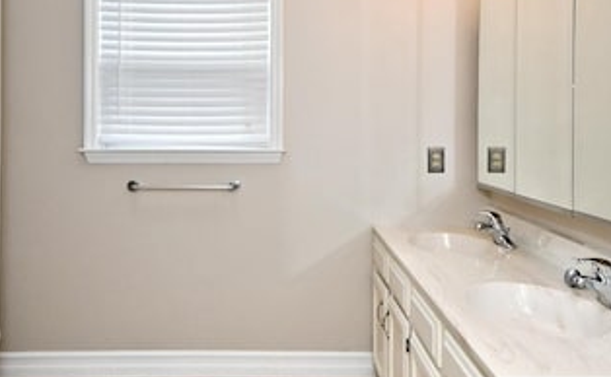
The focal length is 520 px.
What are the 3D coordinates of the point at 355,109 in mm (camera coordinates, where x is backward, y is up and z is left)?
(-2565, 398, -233)

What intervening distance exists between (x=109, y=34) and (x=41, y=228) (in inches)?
39.9

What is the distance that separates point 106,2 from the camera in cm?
232

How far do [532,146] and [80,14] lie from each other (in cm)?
208

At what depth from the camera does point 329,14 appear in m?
2.48

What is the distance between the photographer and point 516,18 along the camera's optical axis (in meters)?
2.15

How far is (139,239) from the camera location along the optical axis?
100 inches

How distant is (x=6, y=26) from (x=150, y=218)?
117 cm

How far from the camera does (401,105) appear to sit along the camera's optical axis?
2588 millimetres

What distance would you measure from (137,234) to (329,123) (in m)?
1.10

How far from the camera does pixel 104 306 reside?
256 centimetres

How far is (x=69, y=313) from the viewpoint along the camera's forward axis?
2546 mm

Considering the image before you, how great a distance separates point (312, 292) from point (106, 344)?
3.45ft

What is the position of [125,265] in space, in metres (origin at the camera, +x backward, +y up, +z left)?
(-2.55, -0.37, 0.90)

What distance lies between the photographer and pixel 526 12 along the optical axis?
2.07 m

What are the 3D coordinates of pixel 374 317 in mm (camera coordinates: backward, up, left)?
(-2637, -597, -309)

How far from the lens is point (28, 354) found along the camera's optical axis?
2545mm

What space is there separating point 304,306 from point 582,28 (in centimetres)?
172
